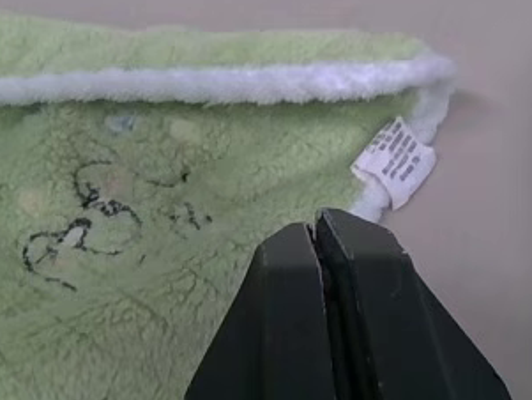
Would you say the white label is wider than 36 millimetres?
1: No
2: Yes
1
Is it left or right that the white label needs to move in order to be horizontally centred in the image?
1: left
2: right
1
